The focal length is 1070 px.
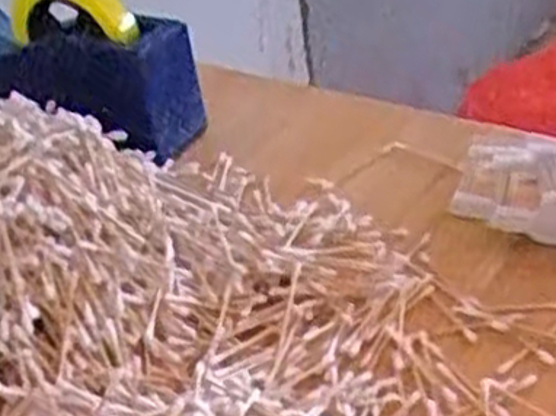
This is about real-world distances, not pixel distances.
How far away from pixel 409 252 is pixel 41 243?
248 mm

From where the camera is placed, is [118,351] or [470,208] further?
[470,208]

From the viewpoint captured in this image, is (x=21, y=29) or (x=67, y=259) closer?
(x=67, y=259)

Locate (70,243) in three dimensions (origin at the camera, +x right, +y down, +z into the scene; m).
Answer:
(-0.121, 0.021, 0.633)

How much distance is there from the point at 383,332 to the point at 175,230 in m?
0.154

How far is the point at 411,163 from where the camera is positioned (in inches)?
32.33

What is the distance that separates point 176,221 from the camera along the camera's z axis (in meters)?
0.715

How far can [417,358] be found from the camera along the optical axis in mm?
630

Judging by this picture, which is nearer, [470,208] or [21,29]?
[470,208]

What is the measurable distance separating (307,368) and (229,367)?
1.84 inches

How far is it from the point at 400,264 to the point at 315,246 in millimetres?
58

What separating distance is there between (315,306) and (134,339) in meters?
0.116

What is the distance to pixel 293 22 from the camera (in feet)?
4.740

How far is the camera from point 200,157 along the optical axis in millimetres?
876

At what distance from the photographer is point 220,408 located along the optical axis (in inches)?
22.44

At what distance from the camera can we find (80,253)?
0.634m

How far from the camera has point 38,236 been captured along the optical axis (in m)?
0.623

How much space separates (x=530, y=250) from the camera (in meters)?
0.718

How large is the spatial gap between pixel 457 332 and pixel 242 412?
0.169m

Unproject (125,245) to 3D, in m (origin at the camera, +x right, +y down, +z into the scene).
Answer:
(-0.093, 0.022, 0.660)

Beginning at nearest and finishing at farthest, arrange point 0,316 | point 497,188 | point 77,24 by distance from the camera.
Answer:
point 0,316
point 497,188
point 77,24

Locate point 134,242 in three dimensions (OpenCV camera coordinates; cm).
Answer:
(-8.9, 2.1, 66.9)

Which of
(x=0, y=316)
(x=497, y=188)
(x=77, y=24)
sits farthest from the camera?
(x=77, y=24)
